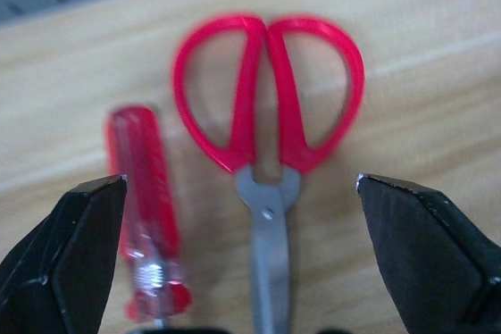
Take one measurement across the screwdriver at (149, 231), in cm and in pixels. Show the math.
Physical size ≈ 8.7 cm
Edge pixels: (134, 105), (161, 320)
Size in the image = √((161 − 134)² + (320 − 105)²) = 217 px
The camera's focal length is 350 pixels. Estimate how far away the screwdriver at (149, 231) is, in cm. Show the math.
Distance from the camera = focal length × physical size ÷ size in the image = 350 × 8.7 ÷ 217 = 14.0 cm
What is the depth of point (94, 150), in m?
0.16
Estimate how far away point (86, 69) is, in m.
0.18
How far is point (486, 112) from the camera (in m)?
0.15
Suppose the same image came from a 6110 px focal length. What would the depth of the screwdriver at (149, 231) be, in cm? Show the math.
Distance from the camera = focal length × physical size ÷ size in the image = 6110 × 8.7 ÷ 217 = 245.0 cm
